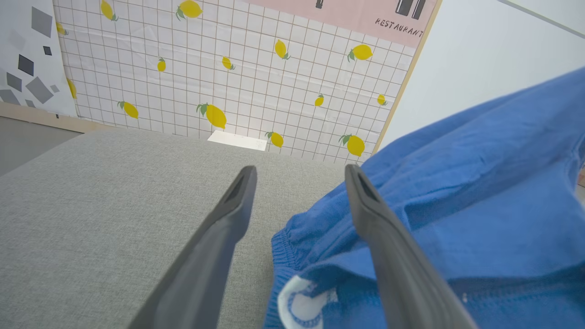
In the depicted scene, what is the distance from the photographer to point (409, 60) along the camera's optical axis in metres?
0.788

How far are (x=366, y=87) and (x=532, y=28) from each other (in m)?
0.770

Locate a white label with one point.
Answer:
(296, 303)

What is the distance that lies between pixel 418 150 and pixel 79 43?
1.105 m

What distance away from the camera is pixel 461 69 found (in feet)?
3.096

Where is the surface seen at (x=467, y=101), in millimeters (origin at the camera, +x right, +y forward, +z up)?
(824, 1009, 251)

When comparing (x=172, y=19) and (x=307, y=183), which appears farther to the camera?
(x=172, y=19)

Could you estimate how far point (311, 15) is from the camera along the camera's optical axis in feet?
2.373

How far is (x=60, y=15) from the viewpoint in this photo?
0.713m

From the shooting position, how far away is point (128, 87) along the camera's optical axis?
2.756ft

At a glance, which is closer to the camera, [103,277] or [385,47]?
[103,277]

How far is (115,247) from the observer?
0.200 metres

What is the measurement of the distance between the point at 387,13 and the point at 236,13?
0.492 m

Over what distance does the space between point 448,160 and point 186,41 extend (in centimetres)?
86.6

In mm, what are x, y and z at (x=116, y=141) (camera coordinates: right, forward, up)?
(-290, 366, 24)

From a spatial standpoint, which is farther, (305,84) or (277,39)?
(305,84)

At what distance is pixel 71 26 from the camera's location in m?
0.732

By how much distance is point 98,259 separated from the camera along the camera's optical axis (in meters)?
0.188
